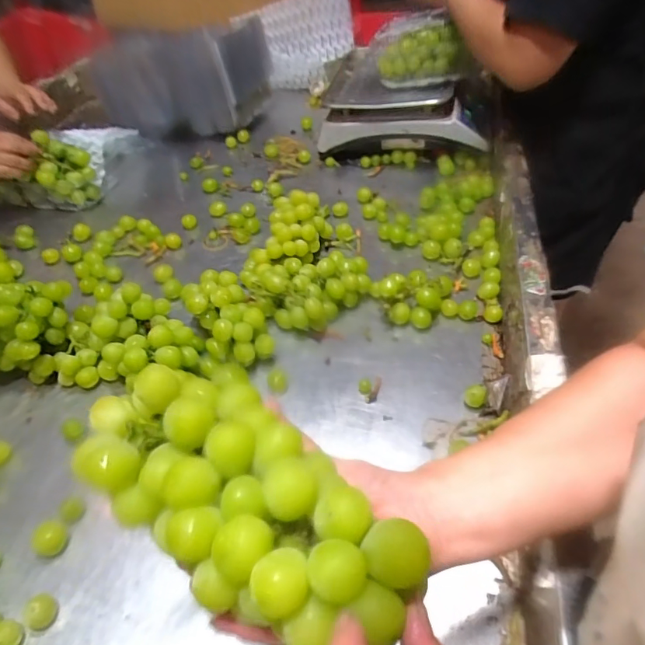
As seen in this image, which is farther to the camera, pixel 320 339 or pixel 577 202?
pixel 577 202

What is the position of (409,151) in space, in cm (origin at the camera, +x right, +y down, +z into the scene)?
(15.9, -31.5, 86.3)

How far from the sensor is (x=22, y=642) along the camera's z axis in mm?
384

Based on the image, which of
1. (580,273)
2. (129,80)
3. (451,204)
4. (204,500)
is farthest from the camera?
(129,80)

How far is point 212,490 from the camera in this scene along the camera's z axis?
21.8cm

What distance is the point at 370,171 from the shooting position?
87.2 cm

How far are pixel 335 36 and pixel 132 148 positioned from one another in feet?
1.856

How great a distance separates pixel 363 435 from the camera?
0.503 meters

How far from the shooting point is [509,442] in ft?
0.908

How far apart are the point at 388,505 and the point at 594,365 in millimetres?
174

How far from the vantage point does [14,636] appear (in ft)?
1.262

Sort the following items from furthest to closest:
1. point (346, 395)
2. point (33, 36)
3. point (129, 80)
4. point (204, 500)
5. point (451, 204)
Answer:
point (33, 36), point (129, 80), point (451, 204), point (346, 395), point (204, 500)

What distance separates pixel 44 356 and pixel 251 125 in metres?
0.654

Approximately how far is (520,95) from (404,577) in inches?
27.75

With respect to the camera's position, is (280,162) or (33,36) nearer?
(280,162)

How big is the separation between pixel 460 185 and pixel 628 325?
128.8 cm

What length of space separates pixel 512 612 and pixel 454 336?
0.307 meters

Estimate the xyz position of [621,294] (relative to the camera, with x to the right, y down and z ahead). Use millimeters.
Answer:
(1130, -107, 1776)

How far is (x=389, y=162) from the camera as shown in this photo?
0.890m

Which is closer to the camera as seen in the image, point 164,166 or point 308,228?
point 308,228

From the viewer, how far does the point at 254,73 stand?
96.5 centimetres

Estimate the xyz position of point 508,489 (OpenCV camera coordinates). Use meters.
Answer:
(0.103, 0.092, 0.259)

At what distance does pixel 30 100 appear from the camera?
81.7 cm
